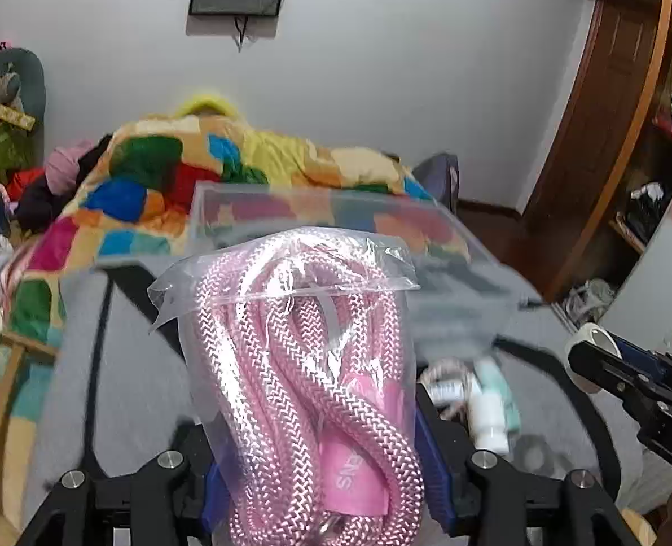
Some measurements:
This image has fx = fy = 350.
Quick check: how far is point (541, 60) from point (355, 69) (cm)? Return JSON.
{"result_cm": 128.8}
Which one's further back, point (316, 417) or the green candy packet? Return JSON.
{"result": null}
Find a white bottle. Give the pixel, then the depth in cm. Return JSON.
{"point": [490, 420], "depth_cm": 20.5}
